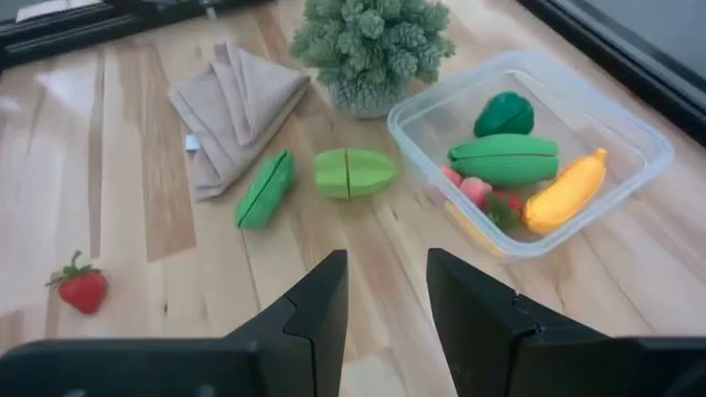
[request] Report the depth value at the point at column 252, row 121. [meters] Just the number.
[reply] 0.378
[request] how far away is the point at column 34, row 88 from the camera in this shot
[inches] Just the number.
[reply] 19.1
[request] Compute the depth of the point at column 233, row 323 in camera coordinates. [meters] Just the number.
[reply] 0.291
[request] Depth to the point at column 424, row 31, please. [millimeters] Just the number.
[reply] 315
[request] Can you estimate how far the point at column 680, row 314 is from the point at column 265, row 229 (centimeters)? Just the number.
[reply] 34.3
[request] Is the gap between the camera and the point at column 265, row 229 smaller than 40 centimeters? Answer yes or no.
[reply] yes
